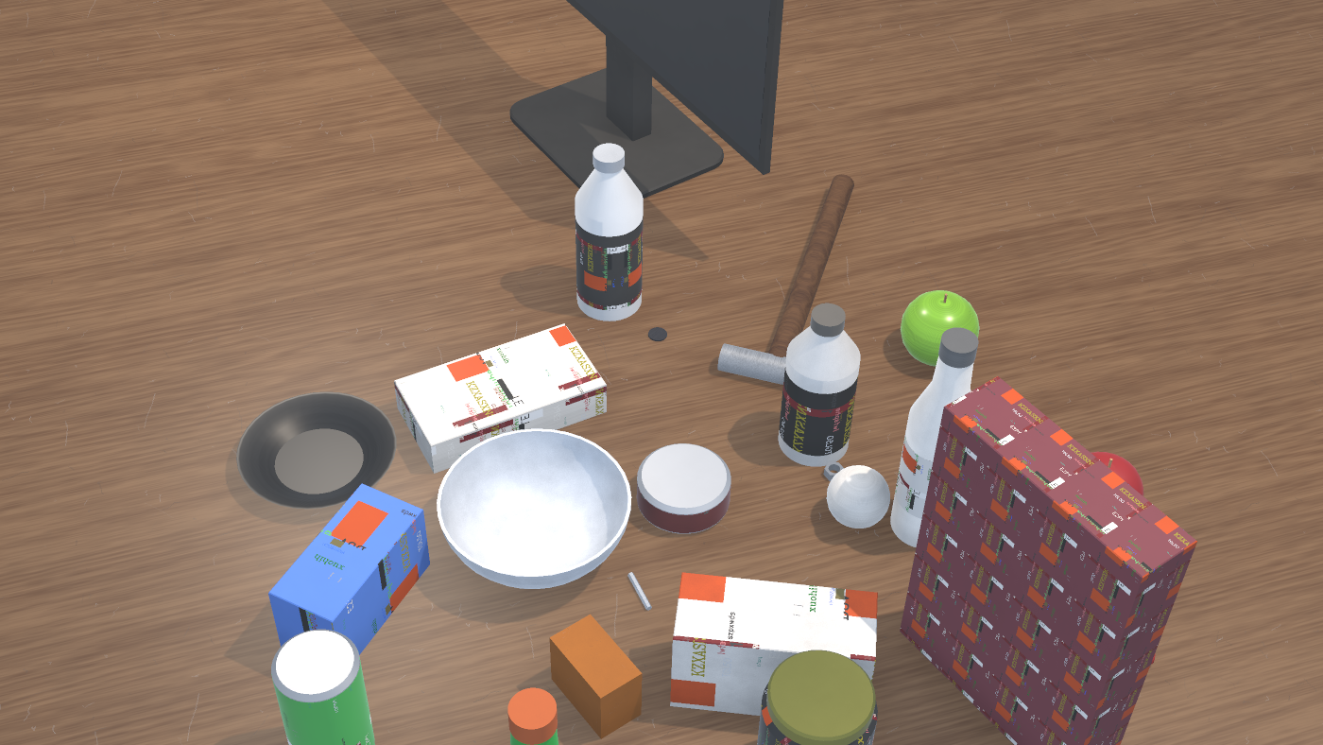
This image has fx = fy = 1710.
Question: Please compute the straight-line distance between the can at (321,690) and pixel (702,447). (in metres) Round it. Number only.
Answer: 0.4

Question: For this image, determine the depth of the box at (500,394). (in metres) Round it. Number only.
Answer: 1.6

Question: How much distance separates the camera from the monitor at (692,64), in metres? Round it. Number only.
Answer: 1.7

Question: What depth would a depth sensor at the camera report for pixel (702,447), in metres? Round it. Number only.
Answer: 1.6

